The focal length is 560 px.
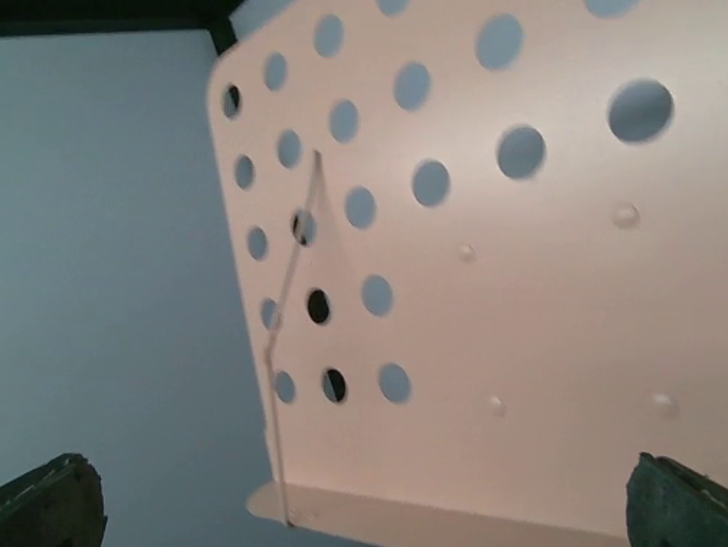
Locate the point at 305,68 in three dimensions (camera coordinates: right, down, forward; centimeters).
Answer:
(-2.9, -10.3, 28.5)

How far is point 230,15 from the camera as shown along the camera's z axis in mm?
898

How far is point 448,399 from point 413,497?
0.059m

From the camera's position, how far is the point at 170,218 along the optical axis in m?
0.818

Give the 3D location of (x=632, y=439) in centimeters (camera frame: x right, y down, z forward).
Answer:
(9.5, 5.9, 19.7)

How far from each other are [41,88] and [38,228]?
182 millimetres

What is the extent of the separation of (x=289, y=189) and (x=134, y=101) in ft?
1.982

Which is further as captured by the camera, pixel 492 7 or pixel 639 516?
pixel 492 7

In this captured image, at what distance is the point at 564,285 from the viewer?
0.679 feet

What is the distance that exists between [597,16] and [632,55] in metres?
0.018

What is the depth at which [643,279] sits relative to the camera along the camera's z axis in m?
0.188

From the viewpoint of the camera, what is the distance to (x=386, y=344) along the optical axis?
27.0cm

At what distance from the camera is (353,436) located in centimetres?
29.4

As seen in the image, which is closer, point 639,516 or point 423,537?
point 639,516

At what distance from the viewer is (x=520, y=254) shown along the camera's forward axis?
0.218 m

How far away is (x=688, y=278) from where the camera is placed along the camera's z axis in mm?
179

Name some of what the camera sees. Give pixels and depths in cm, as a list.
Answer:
- desk (502,274): 22.3 cm

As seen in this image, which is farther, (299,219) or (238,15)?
(238,15)
